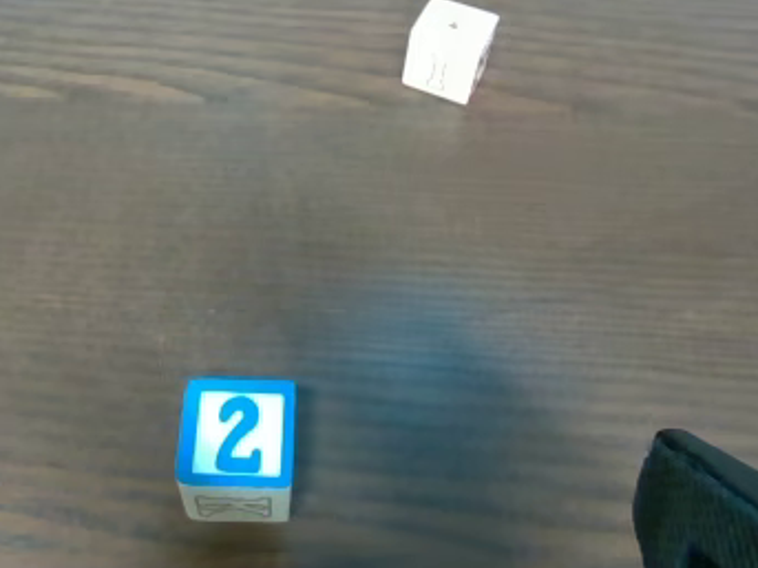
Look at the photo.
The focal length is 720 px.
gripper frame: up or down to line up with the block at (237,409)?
Down.
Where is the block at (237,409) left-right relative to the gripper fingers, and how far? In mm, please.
17mm left.
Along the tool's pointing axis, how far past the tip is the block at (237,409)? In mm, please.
About 77mm.
